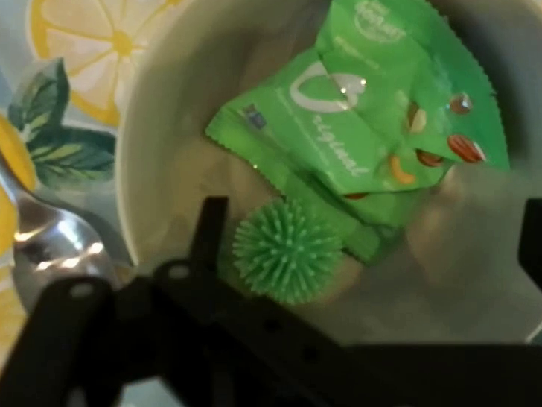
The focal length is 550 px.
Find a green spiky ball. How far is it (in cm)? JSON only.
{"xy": [286, 248], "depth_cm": 20.4}
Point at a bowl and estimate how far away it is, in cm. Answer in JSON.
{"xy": [448, 291], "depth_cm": 20.2}
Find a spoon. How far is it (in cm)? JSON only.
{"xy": [57, 243], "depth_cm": 20.6}
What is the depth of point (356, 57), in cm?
18.9
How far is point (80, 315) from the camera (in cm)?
10.0
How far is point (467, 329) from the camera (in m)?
0.183
